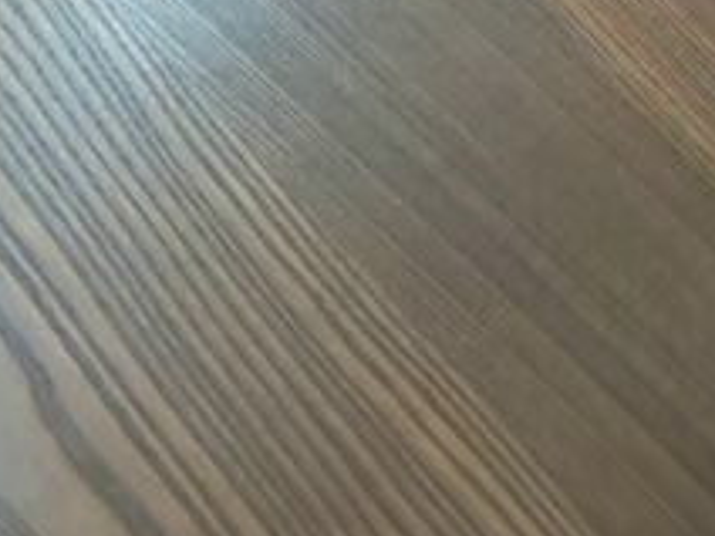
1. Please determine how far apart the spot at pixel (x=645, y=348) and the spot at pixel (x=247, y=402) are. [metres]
roughly 0.146 metres
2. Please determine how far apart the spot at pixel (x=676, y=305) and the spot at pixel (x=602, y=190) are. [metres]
roughly 0.050 metres
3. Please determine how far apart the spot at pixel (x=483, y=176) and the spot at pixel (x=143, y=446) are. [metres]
roughly 0.159 metres
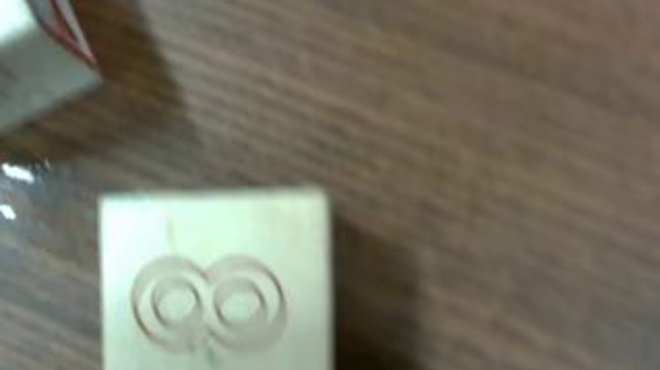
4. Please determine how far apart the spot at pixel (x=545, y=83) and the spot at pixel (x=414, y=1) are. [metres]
roughly 0.025 metres
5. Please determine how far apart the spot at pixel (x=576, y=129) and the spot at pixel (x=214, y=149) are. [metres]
roughly 0.059 metres
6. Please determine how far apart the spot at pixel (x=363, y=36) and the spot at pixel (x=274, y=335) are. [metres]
roughly 0.056 metres
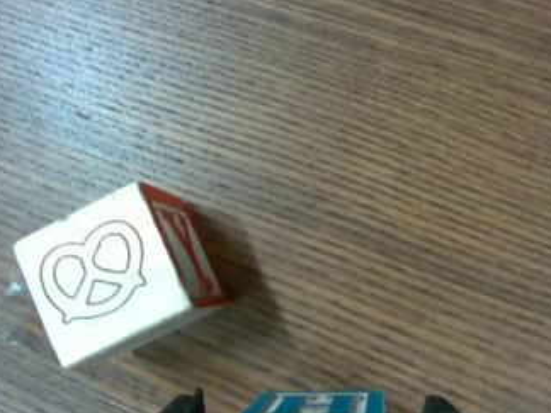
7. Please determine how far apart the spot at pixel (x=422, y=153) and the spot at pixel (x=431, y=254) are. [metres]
roughly 0.025 metres
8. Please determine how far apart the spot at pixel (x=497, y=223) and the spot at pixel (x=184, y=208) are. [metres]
roughly 0.078 metres
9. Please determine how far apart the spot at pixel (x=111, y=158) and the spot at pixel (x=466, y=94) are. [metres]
roughly 0.094 metres
